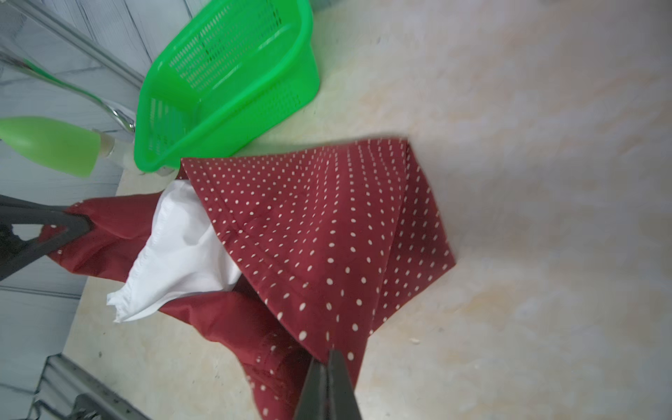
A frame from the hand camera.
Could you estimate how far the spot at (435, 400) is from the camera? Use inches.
Approx. 8.7 in
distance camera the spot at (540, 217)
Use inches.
Approx. 8.5 in
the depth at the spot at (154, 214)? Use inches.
Approx. 9.7 in
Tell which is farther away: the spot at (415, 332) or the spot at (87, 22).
The spot at (87, 22)
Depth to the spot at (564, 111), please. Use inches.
Approx. 9.0 in
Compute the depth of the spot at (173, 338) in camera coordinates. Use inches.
Approx. 15.7 in
